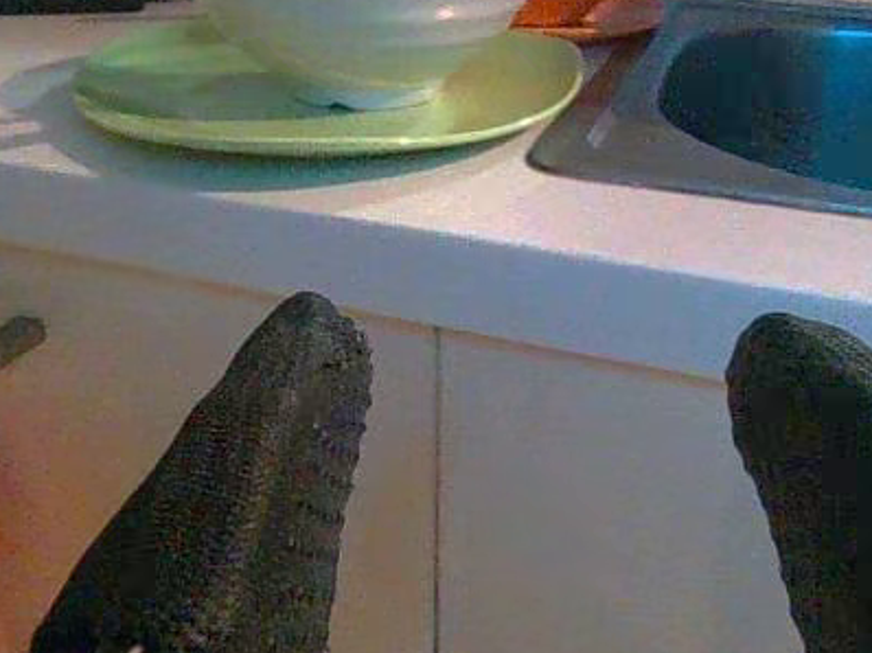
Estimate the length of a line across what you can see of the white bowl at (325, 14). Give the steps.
Physical span ~ 12.5 cm
Opposite edges: (203, 7), (509, 25)
Apparent span = sqrt((509 - 203)**2 + (25 - 7)**2) = 307 px
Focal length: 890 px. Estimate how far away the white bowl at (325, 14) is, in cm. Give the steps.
Depth = focal length * physical span / apparent span = 890 * 12.5 / 307 = 36.2 cm
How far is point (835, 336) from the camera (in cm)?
9.1
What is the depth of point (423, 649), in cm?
40.7
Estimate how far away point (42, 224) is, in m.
0.348
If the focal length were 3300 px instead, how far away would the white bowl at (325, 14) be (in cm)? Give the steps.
Depth = focal length * physical span / apparent span = 3300 * 12.5 / 307 = 134.4 cm
